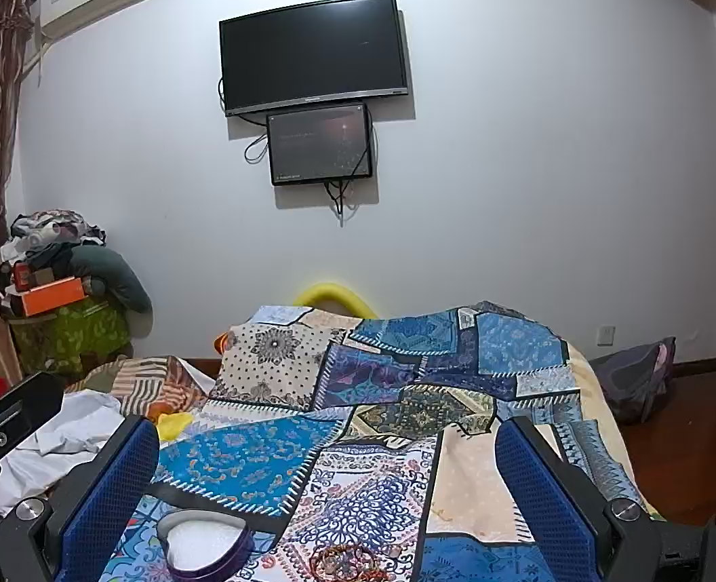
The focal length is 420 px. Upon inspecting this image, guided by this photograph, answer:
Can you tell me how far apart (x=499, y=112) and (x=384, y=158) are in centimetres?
51.0

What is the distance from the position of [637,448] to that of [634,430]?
129 millimetres

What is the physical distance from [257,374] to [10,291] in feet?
4.720

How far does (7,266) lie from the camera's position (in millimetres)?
1424

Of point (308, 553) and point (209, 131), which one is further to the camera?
point (209, 131)

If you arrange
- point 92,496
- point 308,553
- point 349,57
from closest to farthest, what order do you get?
1. point 92,496
2. point 308,553
3. point 349,57

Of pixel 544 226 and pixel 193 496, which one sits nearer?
pixel 193 496

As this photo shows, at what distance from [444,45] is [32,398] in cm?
174.8

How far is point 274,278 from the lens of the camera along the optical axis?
1769mm

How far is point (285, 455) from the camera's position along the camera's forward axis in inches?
21.18

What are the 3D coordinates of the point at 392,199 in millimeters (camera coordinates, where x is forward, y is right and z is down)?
(1633, 138, -363)

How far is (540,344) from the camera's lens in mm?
870

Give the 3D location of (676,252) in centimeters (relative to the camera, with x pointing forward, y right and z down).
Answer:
(153.4, 149.2, -19.2)

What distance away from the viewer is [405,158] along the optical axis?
1.587 meters

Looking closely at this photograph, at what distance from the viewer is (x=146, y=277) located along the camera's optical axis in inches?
71.85

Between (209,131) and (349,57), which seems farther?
(209,131)

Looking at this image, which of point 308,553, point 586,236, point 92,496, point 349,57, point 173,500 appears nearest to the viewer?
point 92,496

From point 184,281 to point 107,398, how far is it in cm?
85.4

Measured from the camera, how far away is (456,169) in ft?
5.170

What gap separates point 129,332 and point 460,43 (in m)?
2.038

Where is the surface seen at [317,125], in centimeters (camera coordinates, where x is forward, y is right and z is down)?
(151.6, -14.6, -63.6)

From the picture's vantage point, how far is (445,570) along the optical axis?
28.4 centimetres

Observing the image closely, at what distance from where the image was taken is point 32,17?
4.929 ft
